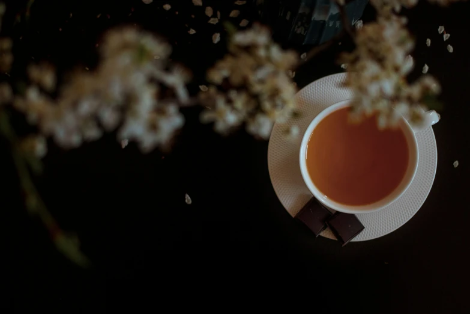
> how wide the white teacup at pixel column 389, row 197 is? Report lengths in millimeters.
96 millimeters
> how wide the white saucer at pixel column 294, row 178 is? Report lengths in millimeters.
146 millimeters
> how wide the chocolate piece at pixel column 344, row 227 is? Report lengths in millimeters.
25 millimeters
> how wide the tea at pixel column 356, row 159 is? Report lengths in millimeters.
89 millimeters
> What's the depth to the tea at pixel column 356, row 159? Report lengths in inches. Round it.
22 inches
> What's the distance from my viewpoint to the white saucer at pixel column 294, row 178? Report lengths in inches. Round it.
23 inches
